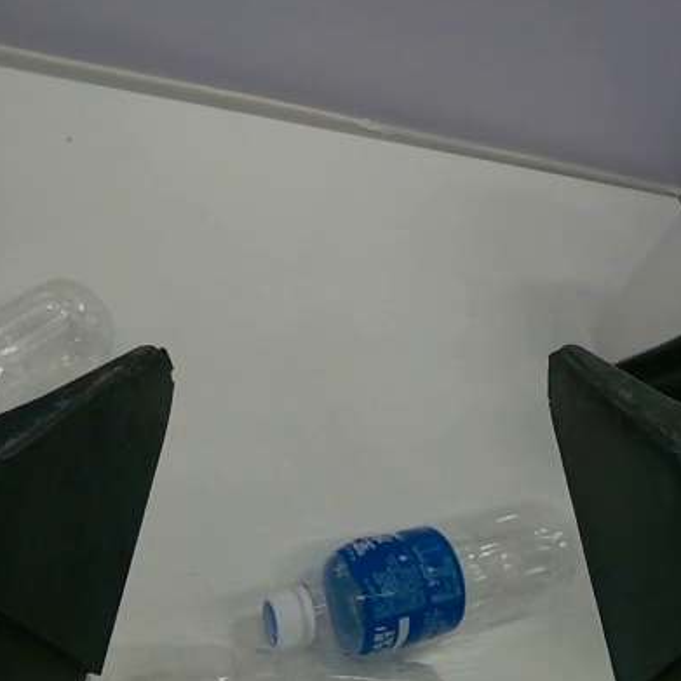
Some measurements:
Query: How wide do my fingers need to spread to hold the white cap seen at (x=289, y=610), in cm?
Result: 2.7 cm
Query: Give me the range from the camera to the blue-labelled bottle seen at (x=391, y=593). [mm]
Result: 389 mm
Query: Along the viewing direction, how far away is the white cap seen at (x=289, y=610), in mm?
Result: 377 mm
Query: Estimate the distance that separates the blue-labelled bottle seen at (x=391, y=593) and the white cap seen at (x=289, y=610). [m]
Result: 0.058 m
